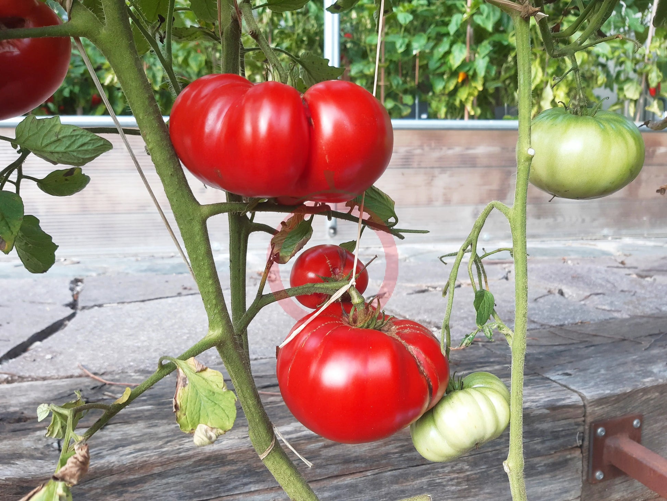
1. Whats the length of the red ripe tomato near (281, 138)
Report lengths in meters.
Approximately 0.114 m.
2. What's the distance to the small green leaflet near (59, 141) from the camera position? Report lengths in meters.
Close to 0.427 m.
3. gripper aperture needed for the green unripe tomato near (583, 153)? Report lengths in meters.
roughly 0.074 m
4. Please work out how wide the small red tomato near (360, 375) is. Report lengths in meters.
Roughly 0.098 m.
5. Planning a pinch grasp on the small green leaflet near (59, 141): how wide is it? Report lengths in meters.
Best guess: 0.025 m.
